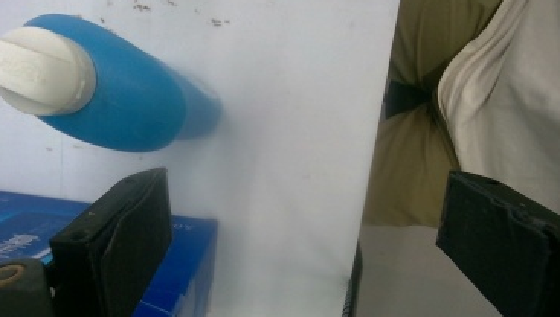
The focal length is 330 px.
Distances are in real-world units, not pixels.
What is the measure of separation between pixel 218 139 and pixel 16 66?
0.204m

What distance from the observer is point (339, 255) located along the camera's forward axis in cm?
33.5

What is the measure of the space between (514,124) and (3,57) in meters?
0.426

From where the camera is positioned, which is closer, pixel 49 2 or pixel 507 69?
pixel 49 2

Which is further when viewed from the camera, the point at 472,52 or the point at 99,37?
the point at 472,52

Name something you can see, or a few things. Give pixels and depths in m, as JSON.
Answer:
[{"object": "white cap", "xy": [29, 70], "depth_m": 0.116}]

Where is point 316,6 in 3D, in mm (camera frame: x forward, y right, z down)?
(303, 33, -138)

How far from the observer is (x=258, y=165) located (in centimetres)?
32.0

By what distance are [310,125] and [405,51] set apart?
0.726 feet

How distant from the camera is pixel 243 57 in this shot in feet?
1.005

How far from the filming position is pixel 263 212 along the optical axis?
1.070 feet

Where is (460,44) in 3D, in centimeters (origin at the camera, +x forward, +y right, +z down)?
(42.2, 22.7, -14.3)

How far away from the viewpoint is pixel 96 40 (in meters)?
0.138

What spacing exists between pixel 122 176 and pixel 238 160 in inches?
4.46

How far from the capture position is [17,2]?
0.292 m

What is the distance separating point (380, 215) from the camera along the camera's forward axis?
47.2cm

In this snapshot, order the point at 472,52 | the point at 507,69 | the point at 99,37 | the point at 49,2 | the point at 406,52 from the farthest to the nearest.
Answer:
the point at 406,52 > the point at 472,52 > the point at 507,69 > the point at 49,2 > the point at 99,37

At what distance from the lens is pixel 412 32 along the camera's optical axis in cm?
43.5
